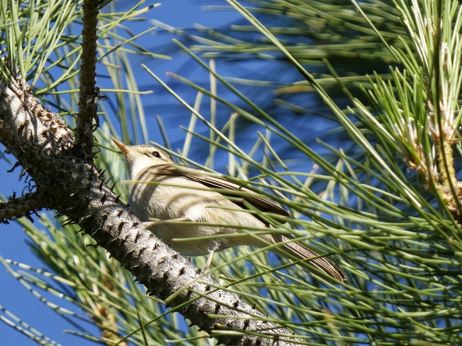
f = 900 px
depth of the bird
[cm] Number only.
42.5
camera to the spot at pixel (x=414, y=123) distance pls
[cm] Number only.
25.9
Find the distance between the spot at pixel (x=202, y=213) and the camera. [cm] Number only.
42.1
How far away does the spot at pixel (x=139, y=205) sit from the point where this was shot? [cm] Number only.
41.7
Give me the depth of the spot at pixel (x=194, y=198). [cm] Number only.
42.4
The spot at pixel (x=194, y=198) is how far from the bird at (x=207, y=210)? [cm] Number only.
0.8
